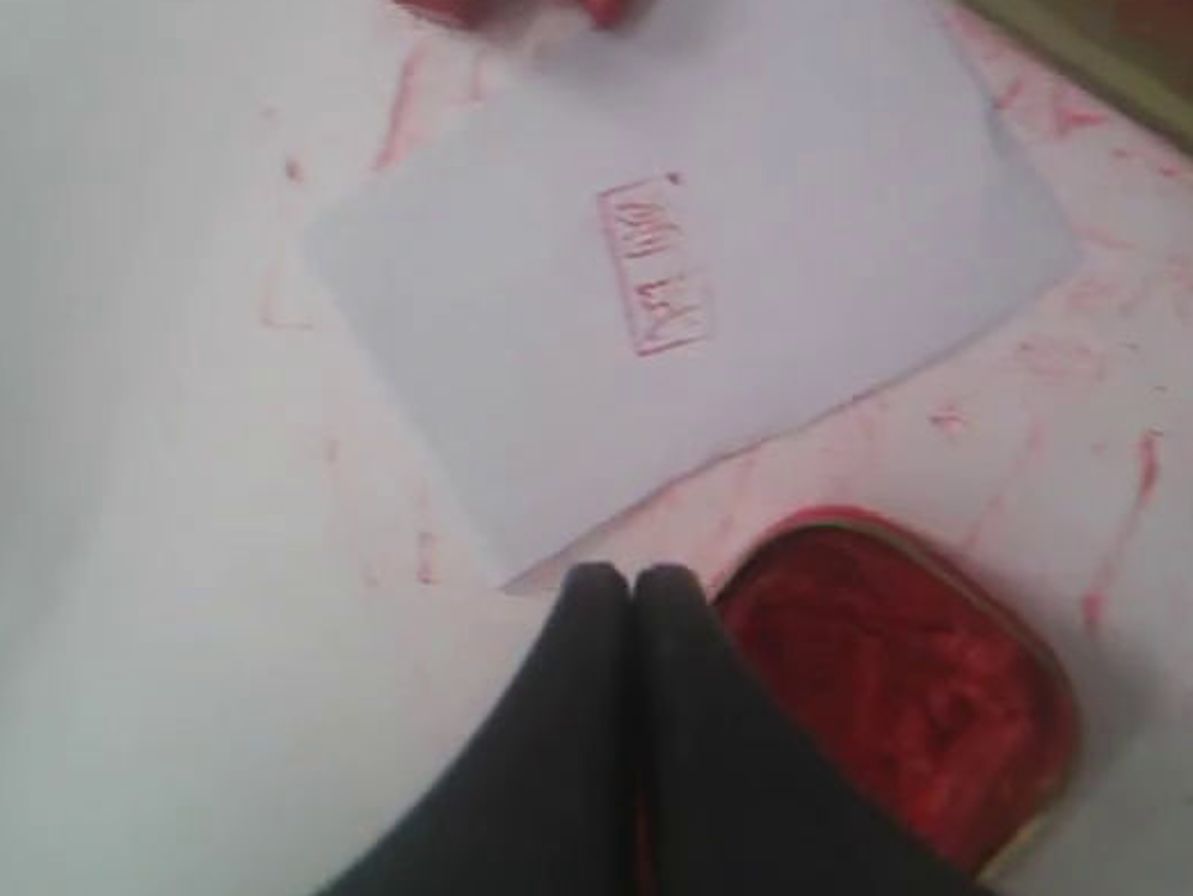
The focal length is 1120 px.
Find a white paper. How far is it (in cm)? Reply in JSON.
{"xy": [682, 302], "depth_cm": 25.8}
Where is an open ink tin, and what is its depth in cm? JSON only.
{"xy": [903, 682], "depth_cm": 24.8}
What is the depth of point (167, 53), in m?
0.28
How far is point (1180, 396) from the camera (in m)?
0.24
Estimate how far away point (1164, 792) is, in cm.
24.6
